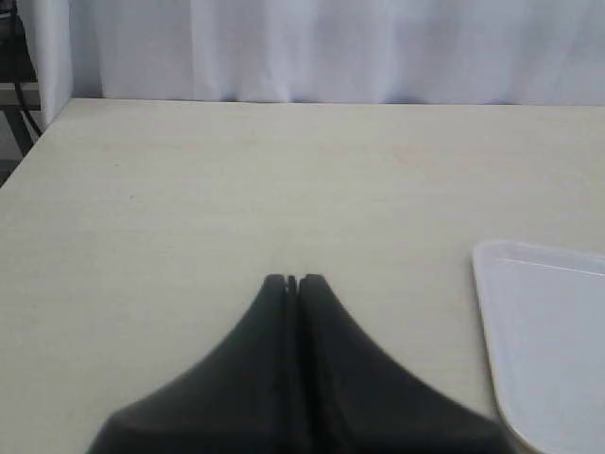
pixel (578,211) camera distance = 46.2cm
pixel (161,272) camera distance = 38.4cm
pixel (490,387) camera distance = 29.7cm
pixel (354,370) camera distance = 7.4cm
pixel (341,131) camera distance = 60.3cm
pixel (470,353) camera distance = 32.0cm
